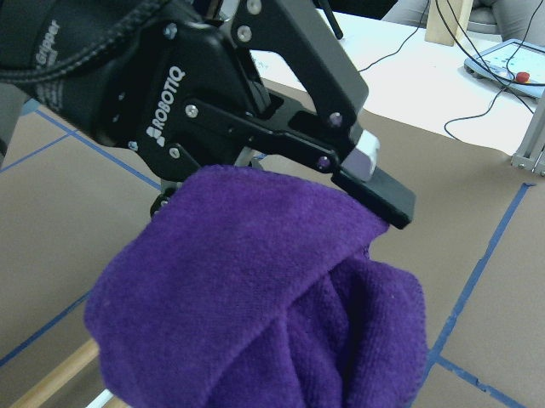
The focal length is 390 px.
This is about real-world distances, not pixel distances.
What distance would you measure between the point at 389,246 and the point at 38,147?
73.2 cm

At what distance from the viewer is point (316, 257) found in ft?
0.422

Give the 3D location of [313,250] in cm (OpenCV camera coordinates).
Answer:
(1.3, 1.6, 13.0)

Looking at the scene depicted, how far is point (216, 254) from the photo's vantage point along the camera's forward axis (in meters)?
0.131

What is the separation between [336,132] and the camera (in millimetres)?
161

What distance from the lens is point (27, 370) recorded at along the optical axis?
1.565 feet

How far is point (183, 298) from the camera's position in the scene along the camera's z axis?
123mm

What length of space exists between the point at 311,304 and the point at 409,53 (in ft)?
4.073

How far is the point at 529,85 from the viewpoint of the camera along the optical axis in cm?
94.3

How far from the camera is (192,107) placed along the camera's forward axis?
172mm

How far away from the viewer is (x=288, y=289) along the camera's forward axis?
12.3 cm

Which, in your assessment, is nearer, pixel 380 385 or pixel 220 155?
pixel 380 385

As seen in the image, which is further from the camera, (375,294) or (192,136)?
(192,136)

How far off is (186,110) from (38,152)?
0.782 m

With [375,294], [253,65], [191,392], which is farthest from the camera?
[253,65]

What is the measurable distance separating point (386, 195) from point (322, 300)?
58mm

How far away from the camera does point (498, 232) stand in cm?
55.6

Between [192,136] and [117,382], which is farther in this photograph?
[192,136]

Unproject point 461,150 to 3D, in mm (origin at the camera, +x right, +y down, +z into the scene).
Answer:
(329, -91, 691)

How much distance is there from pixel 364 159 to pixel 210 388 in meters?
0.102

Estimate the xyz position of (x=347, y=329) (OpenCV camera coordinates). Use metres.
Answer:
(0.025, 0.042, 0.131)

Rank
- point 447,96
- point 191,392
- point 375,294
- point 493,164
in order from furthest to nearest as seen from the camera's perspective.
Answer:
point 447,96, point 493,164, point 375,294, point 191,392

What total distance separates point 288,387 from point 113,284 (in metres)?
0.065
